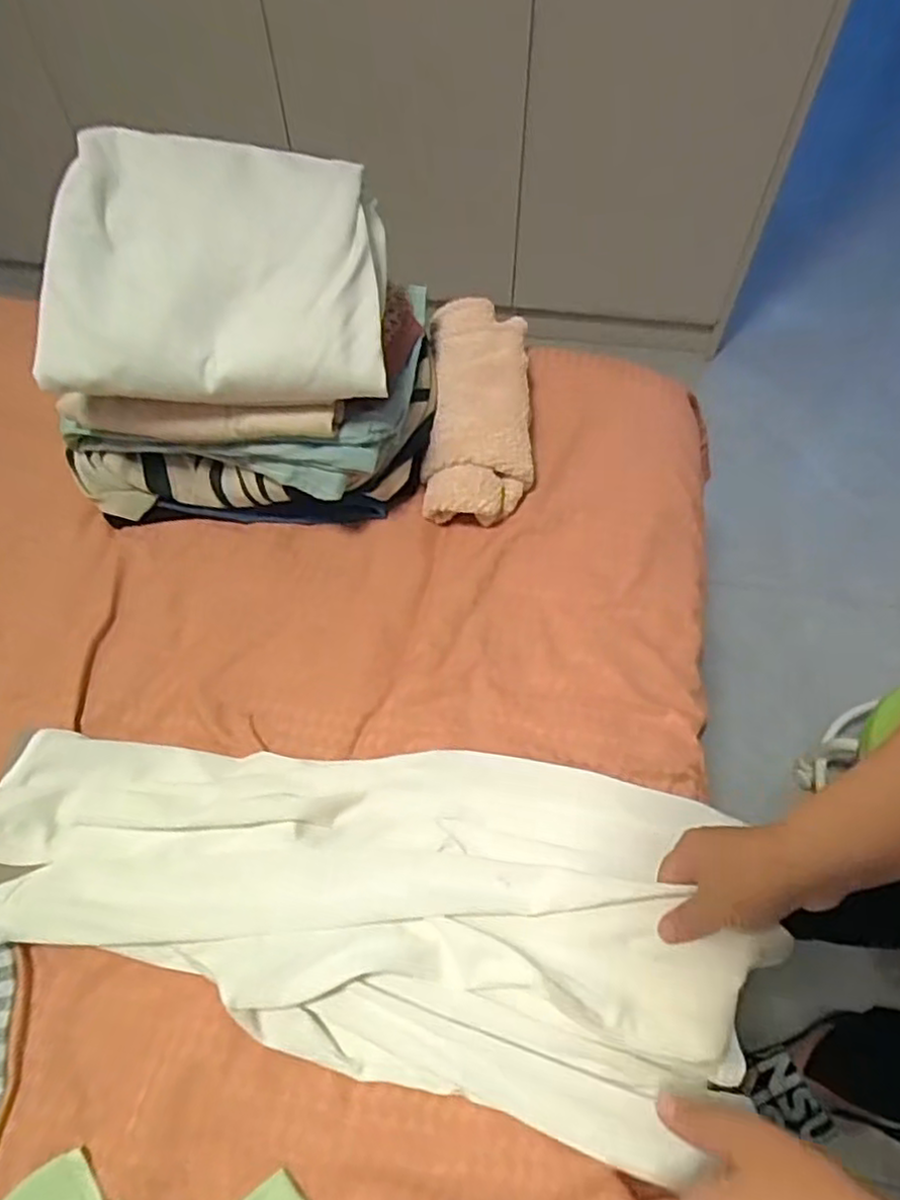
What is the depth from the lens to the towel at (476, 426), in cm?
70.5
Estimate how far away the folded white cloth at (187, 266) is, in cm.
55.2
